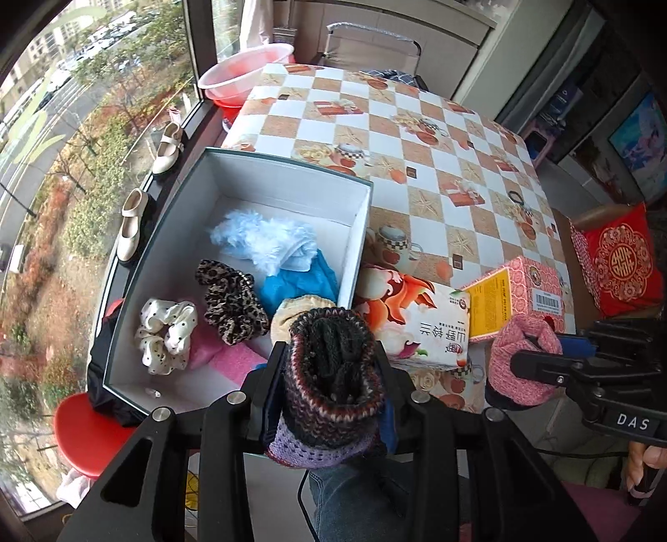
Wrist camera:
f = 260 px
estimated depth of the dotted white scrunchie:
8.7 in.
orange-and-white carton pixel:
417,317
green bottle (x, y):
Not in view.
which nearer the spot at pixel 168,104 vs the dark striped knit sock:
The dark striped knit sock.
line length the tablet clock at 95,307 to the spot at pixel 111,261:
Not in the image.
3D dist the spot at pixel 520,303 to the spot at pixel 409,242:
7.6 in.
depth to the spot at pixel 349,371:
3.5 in.
